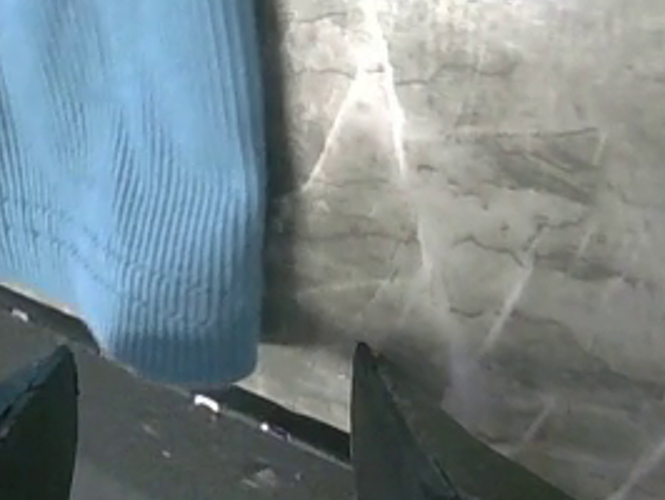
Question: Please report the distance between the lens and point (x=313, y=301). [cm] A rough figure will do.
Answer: About 15cm

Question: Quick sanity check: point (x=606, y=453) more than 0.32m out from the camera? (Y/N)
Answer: N

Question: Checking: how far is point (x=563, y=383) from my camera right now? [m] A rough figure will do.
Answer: About 0.13m

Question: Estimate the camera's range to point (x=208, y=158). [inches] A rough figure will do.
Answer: About 6in

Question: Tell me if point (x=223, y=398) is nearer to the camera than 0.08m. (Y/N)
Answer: N

